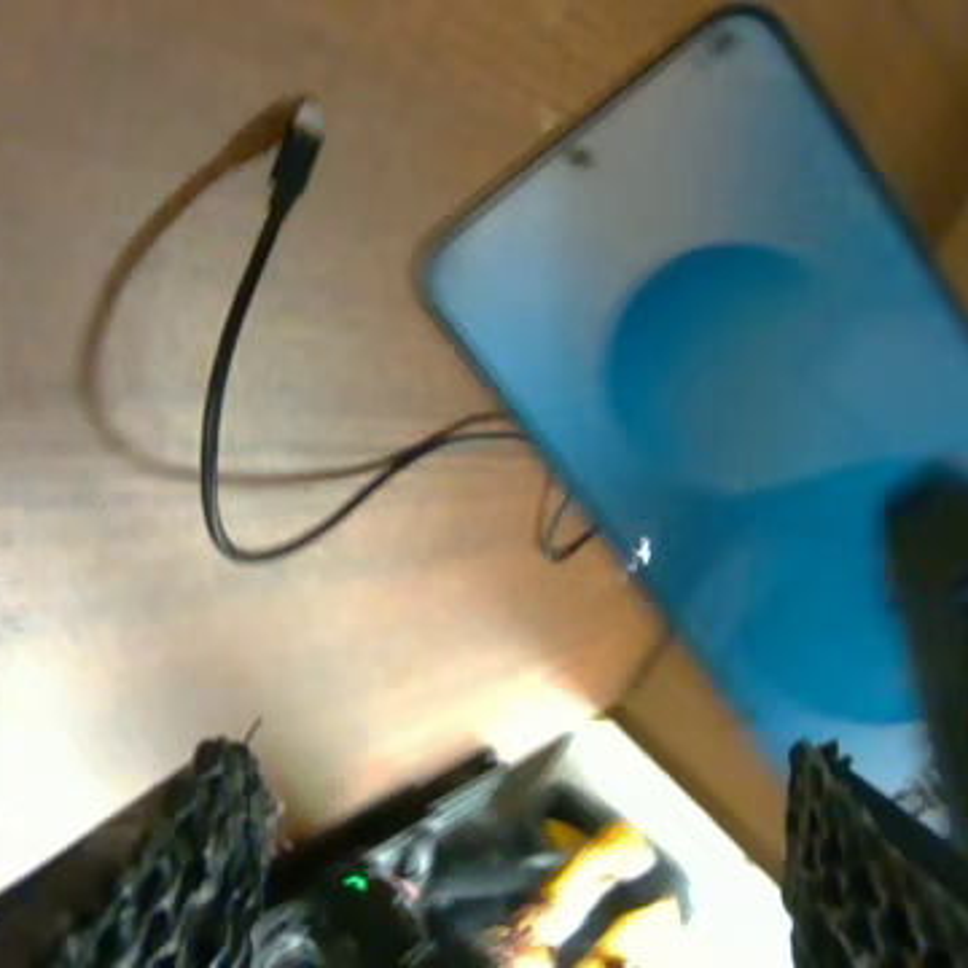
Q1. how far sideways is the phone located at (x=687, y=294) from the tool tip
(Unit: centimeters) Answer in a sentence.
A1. It's 2.5 cm right.

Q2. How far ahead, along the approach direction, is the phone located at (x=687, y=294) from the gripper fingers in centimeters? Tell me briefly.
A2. 7.7 cm or so.

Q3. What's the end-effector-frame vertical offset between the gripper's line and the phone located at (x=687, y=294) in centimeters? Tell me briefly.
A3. 3.6 cm up in the wrist view.

